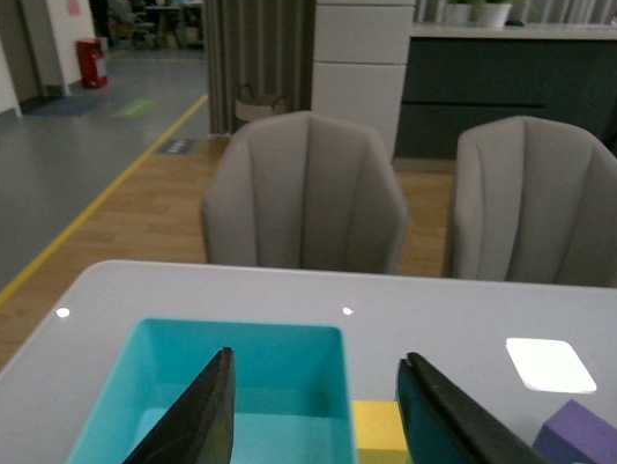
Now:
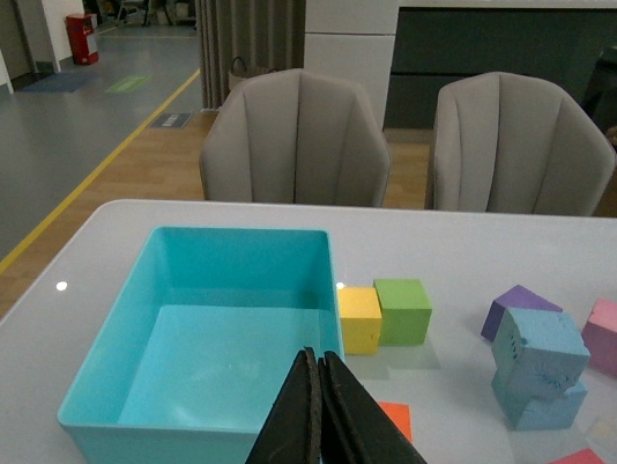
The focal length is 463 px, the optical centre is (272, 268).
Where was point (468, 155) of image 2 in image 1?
[493, 209]
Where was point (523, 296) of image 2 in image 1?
[582, 419]
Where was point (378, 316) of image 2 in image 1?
[402, 447]
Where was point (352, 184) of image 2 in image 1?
[366, 240]
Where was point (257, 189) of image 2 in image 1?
[261, 239]
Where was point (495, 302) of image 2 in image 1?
[546, 426]
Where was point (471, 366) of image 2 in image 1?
out of view
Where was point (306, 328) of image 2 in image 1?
[315, 445]
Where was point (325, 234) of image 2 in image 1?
[337, 331]
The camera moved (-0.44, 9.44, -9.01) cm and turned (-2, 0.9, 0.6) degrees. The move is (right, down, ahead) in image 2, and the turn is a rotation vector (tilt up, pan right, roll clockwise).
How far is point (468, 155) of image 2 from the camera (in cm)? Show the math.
In image 1: (493, 209)
Lens distortion: small
With the camera's turn undone = (493, 209) rotated by (2, -0.9, -0.6) degrees = (485, 191)
Shift in y = 191 − 155 = 36 px
Pixels from centre = 191 − 268 = -77 px
Depth = (focal length × move down − pixels from centre × move ahead) ÷ shift = (463 × 9.44 − (-77) × (-9.01)) ÷ 36 = (4370.72 − 693.77) ÷ 36 = 3676.95 ÷ 36 = 102.1 cm
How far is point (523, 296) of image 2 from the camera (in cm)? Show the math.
In image 1: (582, 419)
Lens distortion: small
With the camera's turn undone = (582, 419) rotated by (2, -0.9, -0.6) degrees = (570, 397)
Shift in y = 397 − 296 = 101 px
Pixels from centre = 397 − 268 = 129 px
Depth = (focal length × move down − pixels from centre × move ahead) ÷ shift = (463 × 9.44 − 129 × (-9.01)) ÷ 101 = (4370.72 − (-1162.29)) ÷ 101 = 5533.01 ÷ 101 = 54.8 cm
